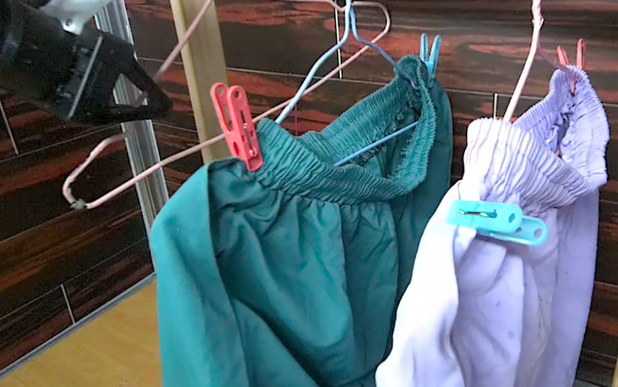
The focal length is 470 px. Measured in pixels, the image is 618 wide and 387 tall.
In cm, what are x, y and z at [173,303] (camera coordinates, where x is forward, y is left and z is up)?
(31.9, 7.9, -6.4)

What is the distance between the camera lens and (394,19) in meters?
0.611

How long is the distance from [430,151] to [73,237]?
27.64 inches

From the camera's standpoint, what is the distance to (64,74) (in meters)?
0.392

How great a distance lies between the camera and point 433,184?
0.528 meters

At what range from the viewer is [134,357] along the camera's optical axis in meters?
0.811

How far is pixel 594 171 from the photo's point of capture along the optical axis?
33.8cm

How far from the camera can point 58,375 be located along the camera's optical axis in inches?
31.64

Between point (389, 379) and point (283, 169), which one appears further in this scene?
point (283, 169)

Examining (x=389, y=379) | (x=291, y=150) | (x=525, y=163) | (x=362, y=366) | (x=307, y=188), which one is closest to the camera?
(x=389, y=379)

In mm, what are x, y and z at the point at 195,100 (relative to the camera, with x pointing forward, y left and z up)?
(619, 129, 105)

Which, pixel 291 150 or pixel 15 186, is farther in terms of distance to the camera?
pixel 15 186

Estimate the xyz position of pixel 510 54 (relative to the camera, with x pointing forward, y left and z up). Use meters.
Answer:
(0.529, -0.242, 0.156)

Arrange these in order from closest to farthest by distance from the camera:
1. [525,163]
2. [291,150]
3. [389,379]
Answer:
[389,379], [525,163], [291,150]

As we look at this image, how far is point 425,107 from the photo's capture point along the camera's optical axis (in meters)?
0.507

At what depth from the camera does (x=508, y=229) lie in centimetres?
20.3

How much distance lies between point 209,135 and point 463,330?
0.445m

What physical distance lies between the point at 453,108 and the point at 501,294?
38.6cm

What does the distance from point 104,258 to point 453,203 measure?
891 millimetres

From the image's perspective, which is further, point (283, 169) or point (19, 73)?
point (19, 73)

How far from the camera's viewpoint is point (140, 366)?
0.791m

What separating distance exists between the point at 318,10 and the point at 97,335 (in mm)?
614

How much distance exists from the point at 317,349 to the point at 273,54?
47.2cm
